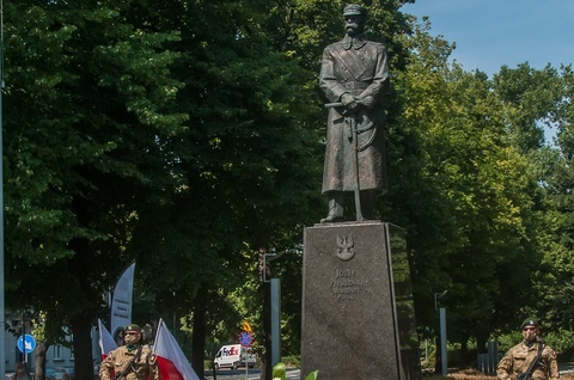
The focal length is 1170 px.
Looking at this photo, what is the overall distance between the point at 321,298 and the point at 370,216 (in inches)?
60.5

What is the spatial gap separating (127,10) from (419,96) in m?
28.7

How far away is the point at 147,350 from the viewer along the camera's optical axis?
52.0 feet

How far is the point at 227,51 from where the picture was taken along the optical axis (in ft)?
100

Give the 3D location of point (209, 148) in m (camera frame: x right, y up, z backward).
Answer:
(-1.98, 1.06, -30.14)

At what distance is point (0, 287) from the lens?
899 inches

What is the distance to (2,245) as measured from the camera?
74.2ft

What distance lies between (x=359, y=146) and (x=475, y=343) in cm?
5977

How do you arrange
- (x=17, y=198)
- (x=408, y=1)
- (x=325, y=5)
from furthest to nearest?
1. (x=408, y=1)
2. (x=325, y=5)
3. (x=17, y=198)

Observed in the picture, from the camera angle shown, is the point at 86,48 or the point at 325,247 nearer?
the point at 325,247

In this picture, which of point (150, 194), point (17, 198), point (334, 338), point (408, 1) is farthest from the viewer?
point (408, 1)

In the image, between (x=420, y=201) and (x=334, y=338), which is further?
(x=420, y=201)

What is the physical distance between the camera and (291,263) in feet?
131

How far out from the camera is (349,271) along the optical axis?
15.1 meters

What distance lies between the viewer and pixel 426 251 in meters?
45.3

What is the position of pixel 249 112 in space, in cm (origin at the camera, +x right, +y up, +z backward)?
(-98, 200, -3049)

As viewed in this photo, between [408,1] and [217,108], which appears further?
[408,1]

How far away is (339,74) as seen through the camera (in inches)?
637

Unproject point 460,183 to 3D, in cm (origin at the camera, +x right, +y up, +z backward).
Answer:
(804, 31, -5372)

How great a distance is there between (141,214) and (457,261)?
2842 centimetres

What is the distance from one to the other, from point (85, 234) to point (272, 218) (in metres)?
7.79

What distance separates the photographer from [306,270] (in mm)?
15326

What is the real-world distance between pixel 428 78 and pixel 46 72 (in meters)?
34.2
